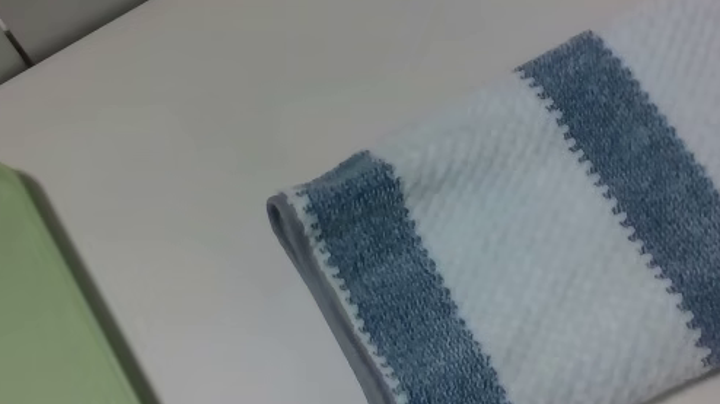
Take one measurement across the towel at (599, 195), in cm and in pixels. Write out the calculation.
Real span ≈ 17.6 cm
Edge pixels: (532, 60), (691, 379)
Span in the image = √((691 − 532)² + (379 − 60)²) = 356 px
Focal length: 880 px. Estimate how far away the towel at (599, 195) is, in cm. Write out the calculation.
Depth = focal length × real span / span in the image = 880 × 17.6 / 356 = 43.5 cm
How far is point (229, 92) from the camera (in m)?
0.55
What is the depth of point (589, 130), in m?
0.44
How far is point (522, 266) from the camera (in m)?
0.43
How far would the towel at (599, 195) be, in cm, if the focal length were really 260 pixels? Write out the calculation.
Depth = focal length × real span / span in the image = 260 × 17.6 / 356 = 12.9 cm
